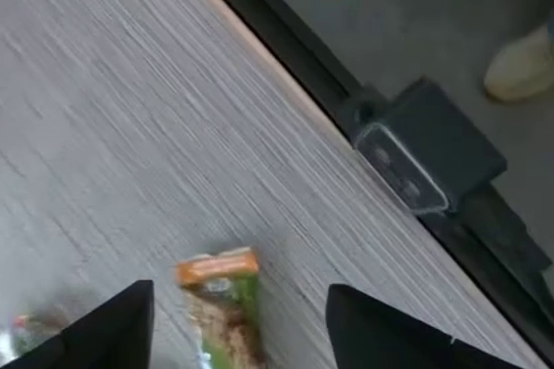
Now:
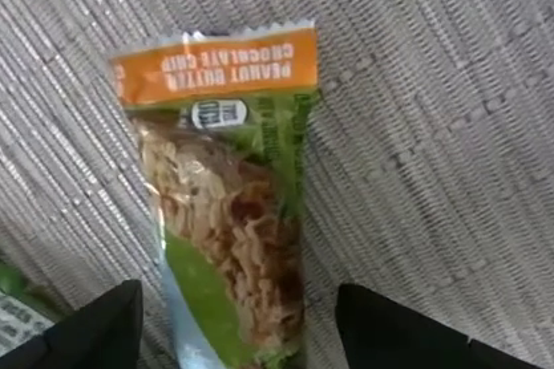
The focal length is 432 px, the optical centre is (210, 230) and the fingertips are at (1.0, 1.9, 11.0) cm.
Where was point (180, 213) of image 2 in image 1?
[206, 327]
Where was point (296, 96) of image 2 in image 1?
[250, 274]
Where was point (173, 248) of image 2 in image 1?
[206, 346]
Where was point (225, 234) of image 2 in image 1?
[226, 335]
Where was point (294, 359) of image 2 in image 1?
out of view
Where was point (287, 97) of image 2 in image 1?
[246, 275]
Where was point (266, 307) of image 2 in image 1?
[248, 367]
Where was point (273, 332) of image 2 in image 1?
out of view
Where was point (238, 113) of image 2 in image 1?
[226, 284]
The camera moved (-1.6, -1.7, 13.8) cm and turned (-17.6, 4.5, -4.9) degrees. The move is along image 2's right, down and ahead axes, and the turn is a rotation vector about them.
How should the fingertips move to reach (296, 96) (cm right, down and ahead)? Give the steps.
In image 1: (250, 274)
Lens distortion: small
Corrected for the turn = (250, 274) rotated by (17.6, -4.5, 4.9) degrees = (218, 142)
Shift in x = 218 - 296 = -78 px
Pixels from centre = 218 - 210 = 8 px
Depth = (focal length * move right - pixels from centre * move ahead) / shift = (432 * (-1.6) - 8 * 13.8) / (-78) = (-691.2 - 110.4) / (-78) = -801.6 / (-78) = 10.3 cm
Right of the camera = (x - centre x) * depth / focal length = (296 - 210) * 10.3 / 432 = 2.1 cm
Down from the camera = (y - centre y) * depth / focal length = (96 - 230) * 10.3 / 432 = -3.2 cm
Offset = (right, down, depth) - fingertips = (2.1, -3.2, 10.3) - (1.0, 1.9, 11.0) = (1.1, -5.1, -0.7) cm
Between the fingers? no
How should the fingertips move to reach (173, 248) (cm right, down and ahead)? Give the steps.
In image 1: (206, 346)
Lens distortion: small
Corrected for the turn = (206, 346) rotated by (17.6, -4.5, 4.9) degrees = (168, 209)
Shift in y = 209 - 248 = -39 px
Pixels from centre = 209 - 230 = -21 px
Depth = (focal length * move down - pixels from centre * move ahead) / shift = (432 * (-1.7) - (-21) * 13.8) / (-39) = (-734.4 - (-289.8)) / (-39) = -444.6 / (-39) = 11.4 cm
Right of the camera = (x - centre x) * depth / focal length = (173 - 210) * 11.4 / 432 = -1.0 cm
Down from the camera = (y - centre y) * depth / focal length = (248 - 230) * 11.4 / 432 = 0.5 cm
Offset = (right, down, depth) - fingertips = (-1.0, 0.5, 11.4) - (1.0, 1.9, 11.0) = (-2.0, -1.4, 0.4) cm
Between the fingers? maybe
